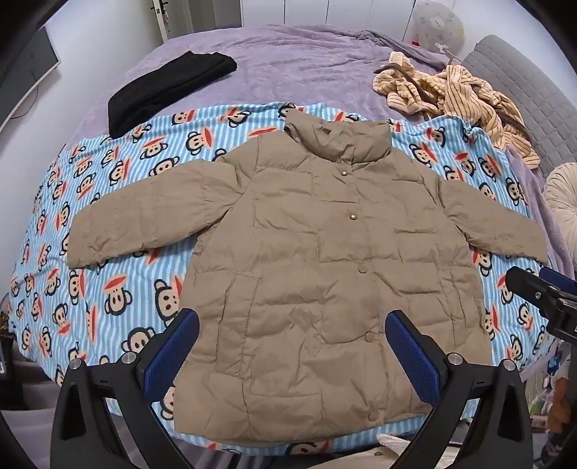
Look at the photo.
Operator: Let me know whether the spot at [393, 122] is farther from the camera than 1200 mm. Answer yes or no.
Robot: No
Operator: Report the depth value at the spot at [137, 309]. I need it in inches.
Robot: 12.2
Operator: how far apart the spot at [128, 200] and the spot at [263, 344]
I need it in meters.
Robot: 0.403
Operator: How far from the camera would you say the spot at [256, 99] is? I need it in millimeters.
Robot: 602
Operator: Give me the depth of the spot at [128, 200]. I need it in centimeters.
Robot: 38.0
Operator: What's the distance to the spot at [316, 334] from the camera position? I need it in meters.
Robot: 0.283
